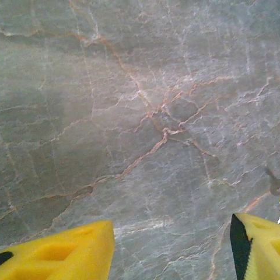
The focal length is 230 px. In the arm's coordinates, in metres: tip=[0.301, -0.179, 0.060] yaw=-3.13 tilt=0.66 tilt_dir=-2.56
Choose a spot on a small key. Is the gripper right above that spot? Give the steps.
Small key: at (274, 185)
Where the gripper would land: (125, 192)
Error right in the picture: about 0.141 m
Error up in the picture: about -0.021 m, after correcting for the viewing angle (in raw pixels, the point is above the landing spot)
Picture right, in the arm's axes = (cos(yaw), sin(yaw)) = (cos(-3.13), sin(-3.13)) = (-1.000, -0.012)
Picture up, in the arm's axes = (-sin(yaw), cos(yaw)) = (0.012, -1.000)
Move = error right * picture right + error up * picture up = 0.141 * (-1.000, -0.012) + (-0.021) * (0.012, -1.000) = (-0.141, 0.019) m
Goal = tip + move = (0.301, -0.179) + (-0.141, 0.019) = (0.160, -0.160) m
Distance to move = sqrt((-0.141)^2 + 0.019^2) = 0.142 m
Lined up (within 0.02 m)? 0.142 >= 0.02, so no
